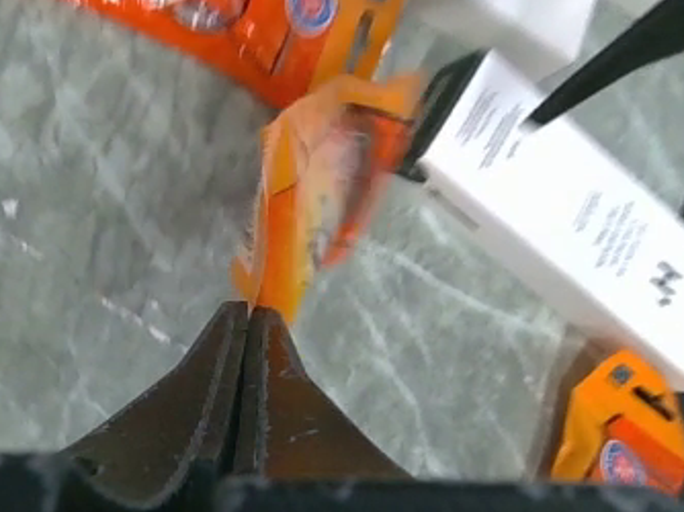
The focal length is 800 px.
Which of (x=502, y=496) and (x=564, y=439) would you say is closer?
(x=502, y=496)

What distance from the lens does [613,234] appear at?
0.338 metres

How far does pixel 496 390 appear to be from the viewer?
0.347 m

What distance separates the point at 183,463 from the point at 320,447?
15mm

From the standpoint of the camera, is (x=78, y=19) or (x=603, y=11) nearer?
(x=78, y=19)

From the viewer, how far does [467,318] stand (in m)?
0.345

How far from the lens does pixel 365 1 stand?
0.316m

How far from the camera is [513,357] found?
35.2cm

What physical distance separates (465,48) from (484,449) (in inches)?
6.82

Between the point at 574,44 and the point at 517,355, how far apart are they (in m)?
0.134

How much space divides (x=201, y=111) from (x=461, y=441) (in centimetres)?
17.1

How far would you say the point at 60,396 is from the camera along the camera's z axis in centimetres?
27.3

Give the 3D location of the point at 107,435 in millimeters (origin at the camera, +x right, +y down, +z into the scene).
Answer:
(-25, 19, 85)

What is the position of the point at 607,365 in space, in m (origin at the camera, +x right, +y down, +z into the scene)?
(0.110, 0.045, 0.342)

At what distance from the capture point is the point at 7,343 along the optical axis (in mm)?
267

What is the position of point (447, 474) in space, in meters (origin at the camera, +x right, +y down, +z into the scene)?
(0.042, 0.089, 0.333)

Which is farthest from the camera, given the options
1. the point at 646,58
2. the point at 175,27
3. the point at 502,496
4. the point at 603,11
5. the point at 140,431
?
the point at 603,11

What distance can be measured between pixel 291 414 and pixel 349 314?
229 millimetres

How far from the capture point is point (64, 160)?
281mm

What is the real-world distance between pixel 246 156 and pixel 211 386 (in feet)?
0.715

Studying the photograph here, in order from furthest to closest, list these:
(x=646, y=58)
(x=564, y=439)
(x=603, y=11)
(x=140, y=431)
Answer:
(x=603, y=11)
(x=564, y=439)
(x=646, y=58)
(x=140, y=431)

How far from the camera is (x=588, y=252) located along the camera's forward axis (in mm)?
332

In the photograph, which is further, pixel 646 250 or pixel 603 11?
pixel 603 11
